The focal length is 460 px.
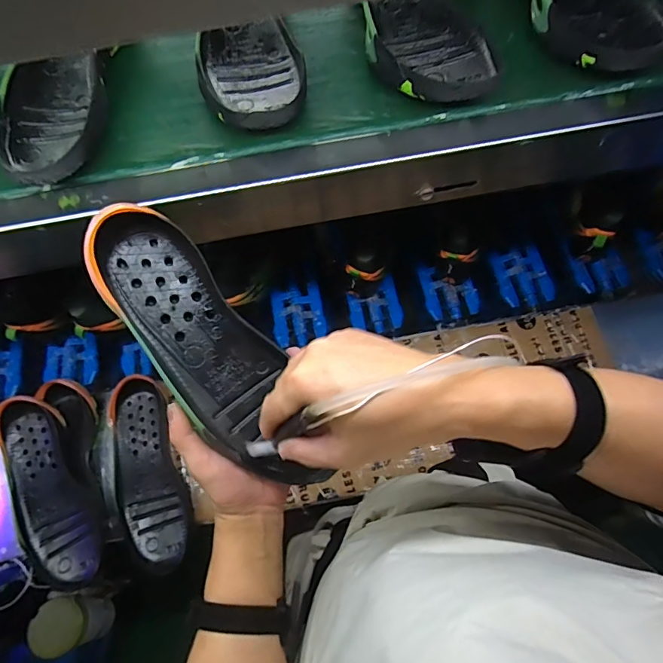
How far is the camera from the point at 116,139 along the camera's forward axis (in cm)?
47.2

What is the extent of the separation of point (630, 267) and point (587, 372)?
2.559ft

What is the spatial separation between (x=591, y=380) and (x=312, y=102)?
1.260ft

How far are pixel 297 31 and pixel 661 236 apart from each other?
2.814ft

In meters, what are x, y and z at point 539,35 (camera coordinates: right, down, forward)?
(0.224, -0.318, 0.489)

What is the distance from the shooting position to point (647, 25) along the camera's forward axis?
467mm

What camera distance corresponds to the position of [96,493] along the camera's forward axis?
2.368 feet

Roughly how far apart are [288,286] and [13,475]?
0.53m

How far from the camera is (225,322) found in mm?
414

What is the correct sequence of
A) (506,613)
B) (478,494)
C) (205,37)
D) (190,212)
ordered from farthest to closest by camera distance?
(190,212), (205,37), (478,494), (506,613)

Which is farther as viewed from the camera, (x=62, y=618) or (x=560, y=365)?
(x=62, y=618)

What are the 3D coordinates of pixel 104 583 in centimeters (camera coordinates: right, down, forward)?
(-35.8, 39.7, 71.8)

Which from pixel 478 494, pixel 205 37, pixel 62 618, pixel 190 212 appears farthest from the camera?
pixel 190 212

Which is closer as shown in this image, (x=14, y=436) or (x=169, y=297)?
(x=169, y=297)

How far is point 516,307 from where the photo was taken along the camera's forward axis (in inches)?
34.25

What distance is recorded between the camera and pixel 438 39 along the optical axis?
481 mm

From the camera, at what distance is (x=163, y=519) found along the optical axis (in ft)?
2.25

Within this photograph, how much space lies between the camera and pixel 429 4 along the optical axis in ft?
1.66

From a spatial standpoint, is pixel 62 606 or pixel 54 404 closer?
pixel 62 606

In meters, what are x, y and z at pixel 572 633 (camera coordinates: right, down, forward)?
(0.102, 0.127, 0.192)

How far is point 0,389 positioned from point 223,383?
0.67 meters

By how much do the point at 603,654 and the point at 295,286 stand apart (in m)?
0.74

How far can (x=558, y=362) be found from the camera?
29.9cm
